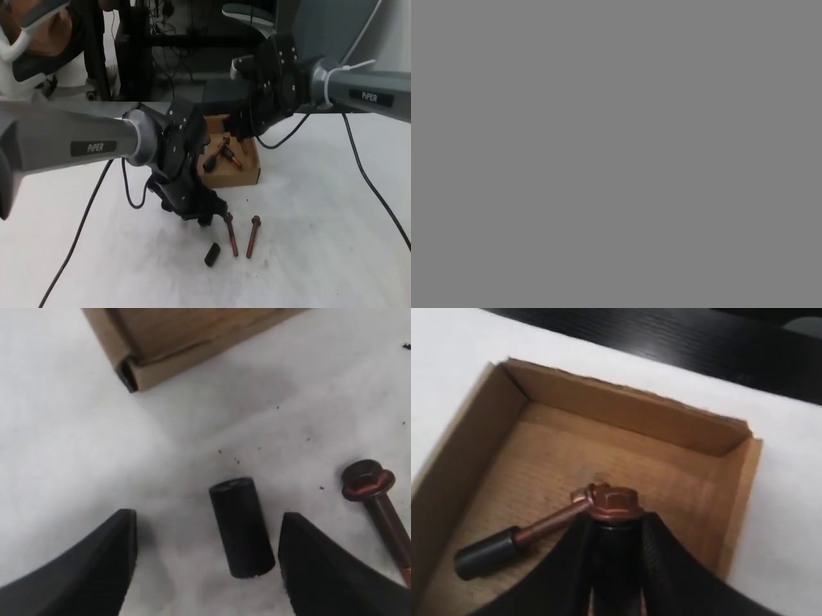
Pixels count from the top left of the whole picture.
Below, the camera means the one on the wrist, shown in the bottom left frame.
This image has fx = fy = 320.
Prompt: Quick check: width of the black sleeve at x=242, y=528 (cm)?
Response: The black sleeve at x=242, y=528: about 1.8 cm.

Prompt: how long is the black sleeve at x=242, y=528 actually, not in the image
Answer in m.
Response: I'd put the black sleeve at x=242, y=528 at 0.038 m.

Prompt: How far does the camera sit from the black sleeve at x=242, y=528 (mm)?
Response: 119 mm or so.

